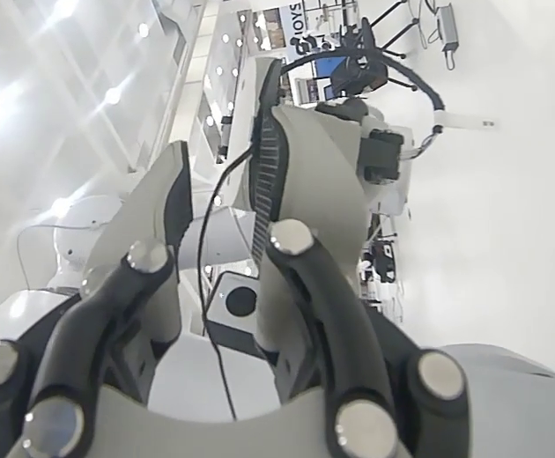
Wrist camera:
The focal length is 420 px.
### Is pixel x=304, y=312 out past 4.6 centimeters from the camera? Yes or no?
Yes

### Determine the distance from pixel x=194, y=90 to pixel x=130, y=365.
Around 631.4 centimeters

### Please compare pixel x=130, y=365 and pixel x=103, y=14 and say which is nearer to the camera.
Pixel x=130, y=365

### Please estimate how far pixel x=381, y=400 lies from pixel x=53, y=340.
Around 5.4 centimeters

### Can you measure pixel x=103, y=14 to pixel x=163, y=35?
Around 126.6 centimeters

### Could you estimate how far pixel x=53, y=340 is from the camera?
Around 7.2 centimeters

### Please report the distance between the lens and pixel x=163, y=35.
Around 603.5 centimeters

